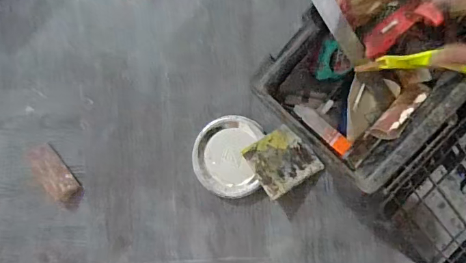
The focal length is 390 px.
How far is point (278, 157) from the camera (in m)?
0.59
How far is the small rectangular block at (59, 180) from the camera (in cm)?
65.5
